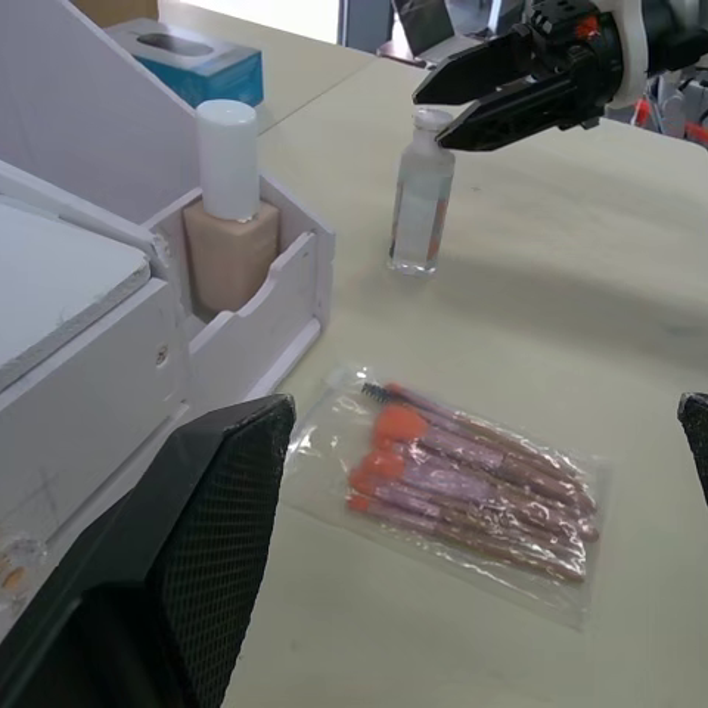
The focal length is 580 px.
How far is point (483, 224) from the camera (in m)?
0.434
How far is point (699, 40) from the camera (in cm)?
29.9
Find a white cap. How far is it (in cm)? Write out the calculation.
Location: (224, 121)
Edges: (226, 100), (230, 218)
Size in pixels = √((230 - 226)² + (218 - 100)²) = 118 px
Real size ≈ 4.7 cm
Distance from the camera = focal length × real size / size in pixels = 580 × 4.7 / 118 = 23.1 cm
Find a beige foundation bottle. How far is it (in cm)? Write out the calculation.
Location: (232, 227)
Edges: (185, 210), (261, 200)
Size in pixels = √((261 - 185)² + (210 - 200)²) = 77 px
Real size ≈ 3.3 cm
Distance from the camera = focal length × real size / size in pixels = 580 × 3.3 / 77 = 24.9 cm
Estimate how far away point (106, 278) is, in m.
0.153
